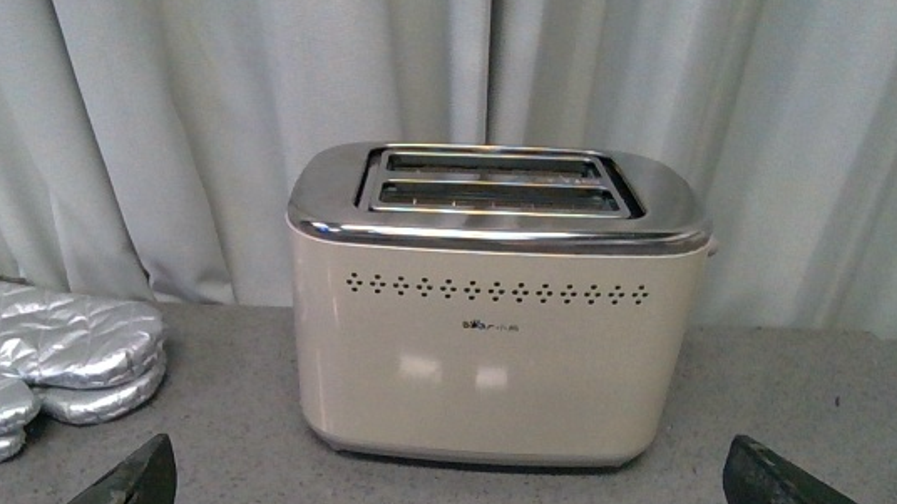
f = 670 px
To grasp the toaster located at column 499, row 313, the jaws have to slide right.
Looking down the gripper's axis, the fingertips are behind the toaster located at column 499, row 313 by 25.5 centimetres.
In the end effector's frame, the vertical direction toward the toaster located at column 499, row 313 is down.
